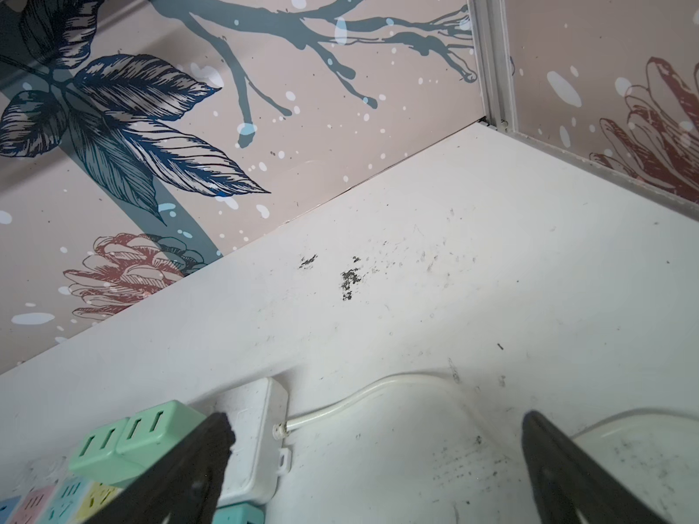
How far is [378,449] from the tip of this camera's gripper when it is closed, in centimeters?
13.4

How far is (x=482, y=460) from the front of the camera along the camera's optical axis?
0.173m

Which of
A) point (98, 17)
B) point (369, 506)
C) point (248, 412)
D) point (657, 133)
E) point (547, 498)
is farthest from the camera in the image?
point (98, 17)

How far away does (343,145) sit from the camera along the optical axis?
522mm

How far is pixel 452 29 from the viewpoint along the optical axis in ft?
1.455

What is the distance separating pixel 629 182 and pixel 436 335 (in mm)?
300

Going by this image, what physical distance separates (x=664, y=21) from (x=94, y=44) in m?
0.637

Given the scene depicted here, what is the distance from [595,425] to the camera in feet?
0.516

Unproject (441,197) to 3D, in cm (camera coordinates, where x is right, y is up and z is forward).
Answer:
(12.3, 8.0, 37.6)

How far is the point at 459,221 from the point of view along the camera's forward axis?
330mm

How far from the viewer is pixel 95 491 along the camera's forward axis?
0.855ft

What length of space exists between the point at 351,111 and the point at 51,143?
17.74 inches

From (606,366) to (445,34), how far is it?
48.4cm

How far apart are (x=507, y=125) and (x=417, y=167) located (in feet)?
0.637

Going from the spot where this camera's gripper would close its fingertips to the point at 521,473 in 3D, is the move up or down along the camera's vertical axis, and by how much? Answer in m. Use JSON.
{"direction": "down", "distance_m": 0.063}

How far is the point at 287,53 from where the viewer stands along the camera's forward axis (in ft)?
1.459

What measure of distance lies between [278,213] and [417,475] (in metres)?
0.474

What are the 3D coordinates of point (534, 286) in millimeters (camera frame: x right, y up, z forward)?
(155, -19, 233)

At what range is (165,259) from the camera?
23.26 inches

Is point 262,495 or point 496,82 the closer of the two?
point 262,495

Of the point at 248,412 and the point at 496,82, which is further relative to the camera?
the point at 496,82

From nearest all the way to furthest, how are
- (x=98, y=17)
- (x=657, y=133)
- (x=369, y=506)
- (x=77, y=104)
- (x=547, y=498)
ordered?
(x=547, y=498)
(x=369, y=506)
(x=657, y=133)
(x=98, y=17)
(x=77, y=104)

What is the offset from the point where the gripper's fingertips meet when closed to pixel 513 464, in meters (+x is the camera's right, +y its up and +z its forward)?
(0.088, -0.061, 0.070)

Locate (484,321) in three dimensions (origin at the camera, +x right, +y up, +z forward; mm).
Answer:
(111, -45, 232)

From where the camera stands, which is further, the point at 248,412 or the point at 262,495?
the point at 248,412

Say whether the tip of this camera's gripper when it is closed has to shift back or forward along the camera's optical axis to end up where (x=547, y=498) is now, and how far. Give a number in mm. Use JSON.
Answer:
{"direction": "back", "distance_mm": 18}

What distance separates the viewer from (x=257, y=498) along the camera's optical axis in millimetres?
204
